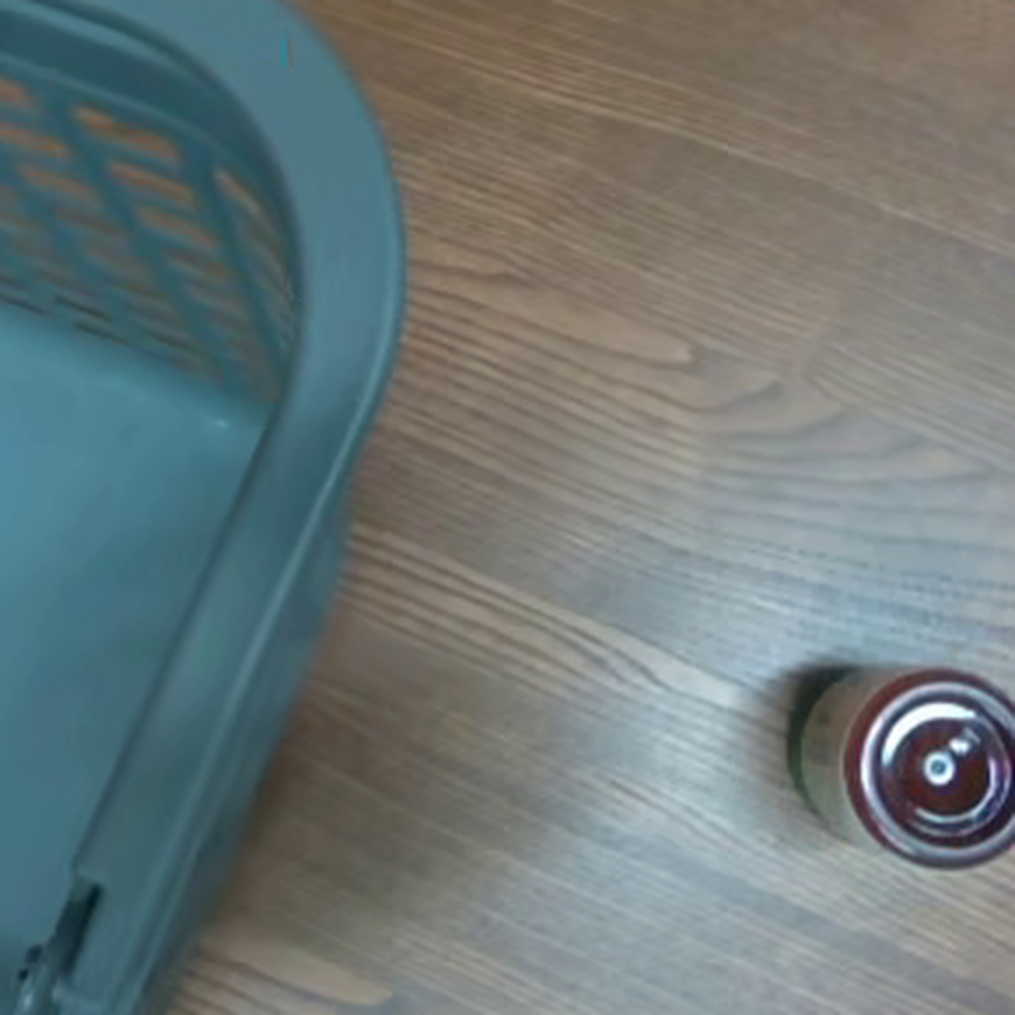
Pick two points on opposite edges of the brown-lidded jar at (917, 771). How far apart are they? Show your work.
True size ~ 6.0 cm
Edges: (917, 670), (917, 859)
Size in pixels = 859 - 670 = 189 px
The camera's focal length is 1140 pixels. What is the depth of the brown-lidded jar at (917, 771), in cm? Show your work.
Distance from the camera = focal length * true size / size in pixels = 1140 * 6.0 / 189 = 36.2 cm
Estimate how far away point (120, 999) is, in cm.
17.5
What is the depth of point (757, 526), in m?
0.465
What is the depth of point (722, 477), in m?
0.469
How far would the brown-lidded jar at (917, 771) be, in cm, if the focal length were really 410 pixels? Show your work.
Distance from the camera = focal length * true size / size in pixels = 410 * 6.0 / 189 = 13.0 cm
